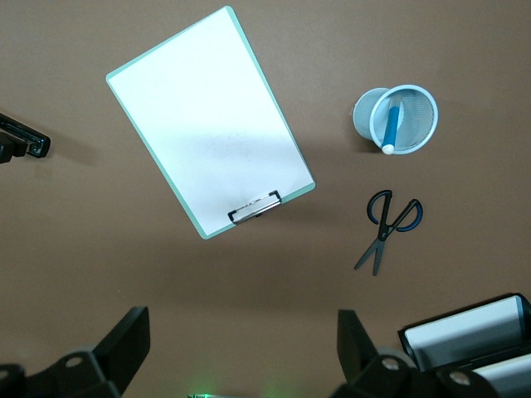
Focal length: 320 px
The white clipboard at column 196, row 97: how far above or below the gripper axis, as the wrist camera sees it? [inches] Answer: Shift 7.1 in up to line up.
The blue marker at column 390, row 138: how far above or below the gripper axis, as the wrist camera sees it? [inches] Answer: Shift 4.3 in up to line up.
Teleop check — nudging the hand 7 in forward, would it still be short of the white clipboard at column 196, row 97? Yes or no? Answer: Yes.
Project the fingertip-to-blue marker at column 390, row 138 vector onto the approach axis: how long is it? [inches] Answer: About 10.7 in.
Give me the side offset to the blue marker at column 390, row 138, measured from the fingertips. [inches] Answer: Around 6.9 in to the right.
